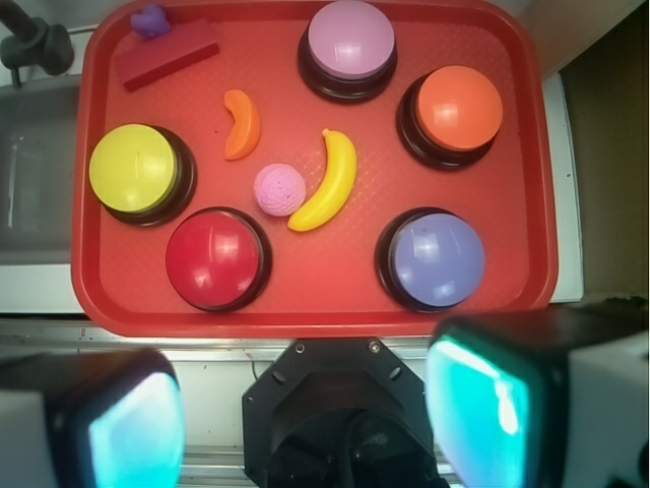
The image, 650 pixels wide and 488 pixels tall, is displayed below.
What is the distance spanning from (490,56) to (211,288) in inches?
12.55

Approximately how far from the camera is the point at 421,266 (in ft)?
0.816

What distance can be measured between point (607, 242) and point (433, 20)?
0.821ft

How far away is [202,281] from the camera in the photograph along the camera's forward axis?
241 millimetres

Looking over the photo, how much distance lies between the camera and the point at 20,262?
0.930 ft

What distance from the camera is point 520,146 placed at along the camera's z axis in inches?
11.40

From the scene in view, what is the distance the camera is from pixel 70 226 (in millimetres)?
285

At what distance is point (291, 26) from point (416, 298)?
0.847 ft

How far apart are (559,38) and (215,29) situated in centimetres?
29.2

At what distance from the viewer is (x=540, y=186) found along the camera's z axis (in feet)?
0.895

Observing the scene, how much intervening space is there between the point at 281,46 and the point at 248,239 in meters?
0.179

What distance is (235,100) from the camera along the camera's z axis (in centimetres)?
27.8

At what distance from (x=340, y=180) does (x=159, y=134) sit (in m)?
0.145

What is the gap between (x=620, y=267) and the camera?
0.256 meters

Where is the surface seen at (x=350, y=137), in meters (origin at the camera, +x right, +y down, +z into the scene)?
(0.036, -0.096, 0.287)

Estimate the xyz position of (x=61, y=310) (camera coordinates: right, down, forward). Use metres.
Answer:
(-0.217, 0.054, 0.280)

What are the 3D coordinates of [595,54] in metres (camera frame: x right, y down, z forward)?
(0.247, -0.167, 0.254)

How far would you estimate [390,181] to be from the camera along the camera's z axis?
0.286m
